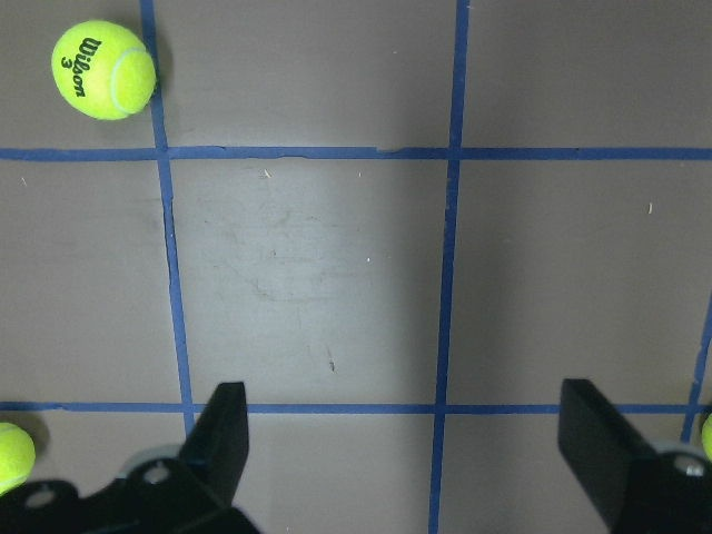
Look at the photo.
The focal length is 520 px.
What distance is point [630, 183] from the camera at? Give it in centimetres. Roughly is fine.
43
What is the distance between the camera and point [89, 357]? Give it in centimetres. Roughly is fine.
47
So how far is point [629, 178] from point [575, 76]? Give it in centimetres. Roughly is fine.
10
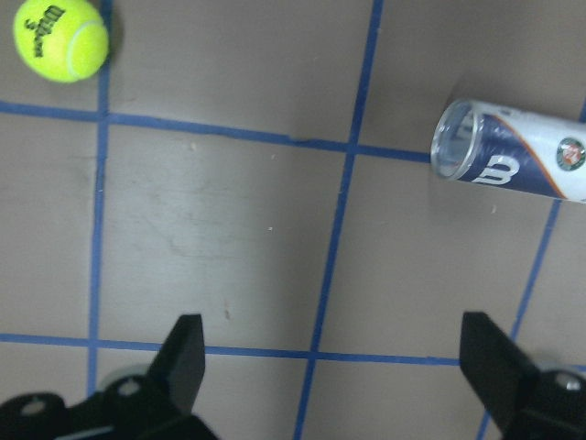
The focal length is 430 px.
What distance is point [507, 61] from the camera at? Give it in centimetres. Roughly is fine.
42
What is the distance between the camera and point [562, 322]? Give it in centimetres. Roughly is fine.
52
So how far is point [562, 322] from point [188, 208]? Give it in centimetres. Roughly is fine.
46
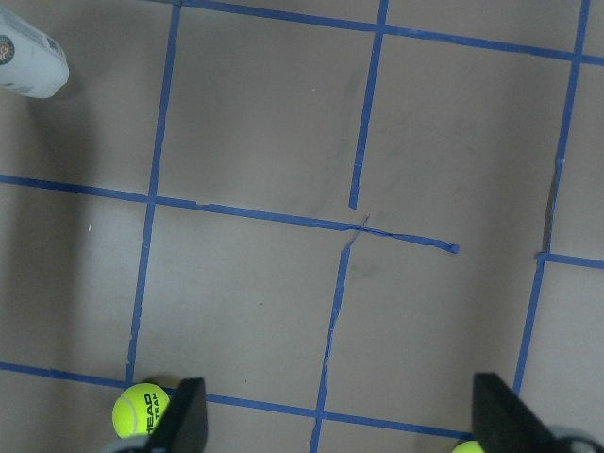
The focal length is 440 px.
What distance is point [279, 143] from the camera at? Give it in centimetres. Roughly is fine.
53
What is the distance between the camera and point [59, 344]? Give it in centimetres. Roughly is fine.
55
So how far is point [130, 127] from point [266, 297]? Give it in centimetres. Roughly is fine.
26
